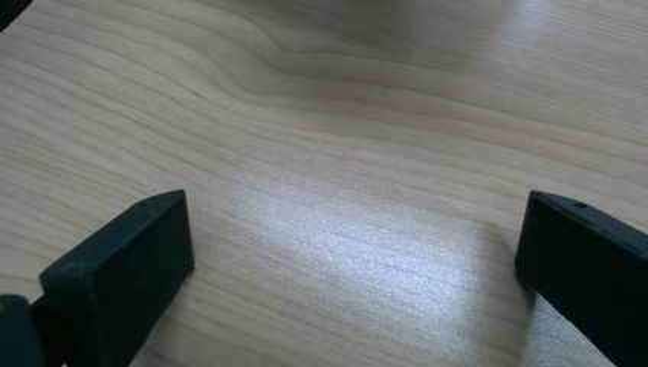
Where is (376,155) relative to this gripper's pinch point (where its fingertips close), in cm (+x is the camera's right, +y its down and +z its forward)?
(0.9, -1.6, 0.1)

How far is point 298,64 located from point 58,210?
96 millimetres

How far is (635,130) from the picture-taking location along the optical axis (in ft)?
0.384

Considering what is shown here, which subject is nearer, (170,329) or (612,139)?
(170,329)

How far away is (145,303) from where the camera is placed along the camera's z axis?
66mm

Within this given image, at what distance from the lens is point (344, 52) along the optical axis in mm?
134

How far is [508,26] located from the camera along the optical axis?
140 mm

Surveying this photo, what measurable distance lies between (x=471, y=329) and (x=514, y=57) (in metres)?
0.106

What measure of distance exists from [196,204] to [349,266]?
0.052m

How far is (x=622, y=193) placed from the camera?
0.106 meters

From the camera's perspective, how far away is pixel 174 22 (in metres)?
0.143

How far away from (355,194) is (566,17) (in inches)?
4.96

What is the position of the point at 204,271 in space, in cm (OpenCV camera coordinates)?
(-3.5, 2.6, 9.7)

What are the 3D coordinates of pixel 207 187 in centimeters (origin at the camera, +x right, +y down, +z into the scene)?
(-3.8, 0.1, 10.8)

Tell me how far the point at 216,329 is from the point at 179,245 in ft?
0.095

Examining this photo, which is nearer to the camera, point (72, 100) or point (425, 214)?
point (425, 214)

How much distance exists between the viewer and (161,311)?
71 millimetres

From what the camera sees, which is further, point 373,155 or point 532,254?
point 373,155

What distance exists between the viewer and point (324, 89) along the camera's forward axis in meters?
0.126

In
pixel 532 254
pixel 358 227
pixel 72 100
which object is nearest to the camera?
pixel 532 254

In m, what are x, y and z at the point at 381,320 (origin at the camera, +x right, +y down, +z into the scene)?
(0.016, 0.038, 0.091)

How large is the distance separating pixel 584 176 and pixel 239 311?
117mm

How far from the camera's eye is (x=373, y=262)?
9.7 centimetres

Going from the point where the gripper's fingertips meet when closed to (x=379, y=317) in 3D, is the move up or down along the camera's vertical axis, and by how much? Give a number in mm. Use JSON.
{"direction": "down", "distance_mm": 30}

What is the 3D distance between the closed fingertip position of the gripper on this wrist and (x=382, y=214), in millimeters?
13

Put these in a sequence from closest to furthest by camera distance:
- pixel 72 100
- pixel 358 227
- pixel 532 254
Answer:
pixel 532 254 → pixel 358 227 → pixel 72 100

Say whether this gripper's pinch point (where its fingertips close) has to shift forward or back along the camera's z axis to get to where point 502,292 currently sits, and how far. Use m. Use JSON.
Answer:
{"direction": "back", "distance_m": 0.019}
